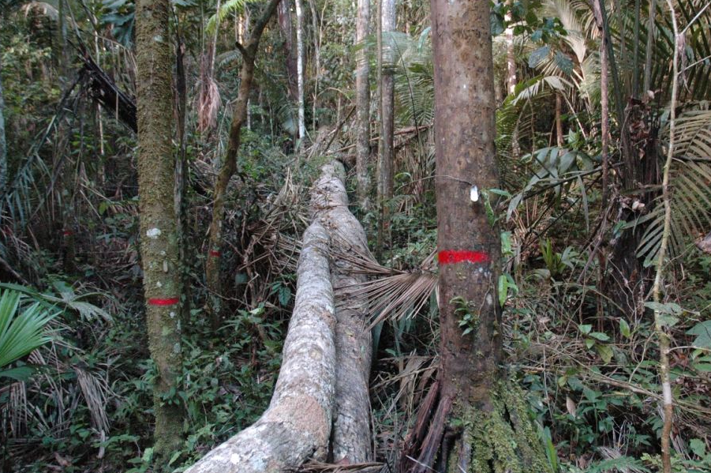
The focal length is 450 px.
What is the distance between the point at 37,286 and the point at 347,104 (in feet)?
25.5

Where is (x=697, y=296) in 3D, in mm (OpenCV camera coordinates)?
(2591, 454, 3424)

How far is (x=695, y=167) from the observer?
3043mm

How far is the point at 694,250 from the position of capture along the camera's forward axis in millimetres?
3788

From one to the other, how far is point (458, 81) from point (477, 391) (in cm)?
138

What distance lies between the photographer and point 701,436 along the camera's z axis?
2.21 m

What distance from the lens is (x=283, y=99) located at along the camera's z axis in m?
11.7

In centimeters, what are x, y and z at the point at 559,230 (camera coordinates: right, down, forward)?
(206, -6, 457)

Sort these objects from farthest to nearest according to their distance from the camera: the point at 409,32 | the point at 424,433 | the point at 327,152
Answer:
the point at 409,32 → the point at 327,152 → the point at 424,433

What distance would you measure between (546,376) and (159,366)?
2.24 m

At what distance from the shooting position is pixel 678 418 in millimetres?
2257

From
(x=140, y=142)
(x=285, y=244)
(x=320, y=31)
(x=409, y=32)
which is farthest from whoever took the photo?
(x=320, y=31)

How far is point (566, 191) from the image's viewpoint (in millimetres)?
3650

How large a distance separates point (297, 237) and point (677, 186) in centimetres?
337

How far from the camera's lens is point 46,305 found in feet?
9.77

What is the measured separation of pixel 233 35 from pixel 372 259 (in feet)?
33.0

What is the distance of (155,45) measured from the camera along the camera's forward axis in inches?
95.6

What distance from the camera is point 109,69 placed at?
677 cm

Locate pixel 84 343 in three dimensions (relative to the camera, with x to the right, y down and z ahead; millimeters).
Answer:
(-2276, 902, 3835)

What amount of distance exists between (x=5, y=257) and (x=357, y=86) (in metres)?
4.18

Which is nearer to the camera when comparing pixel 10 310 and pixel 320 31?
pixel 10 310

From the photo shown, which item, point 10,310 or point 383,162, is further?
point 383,162
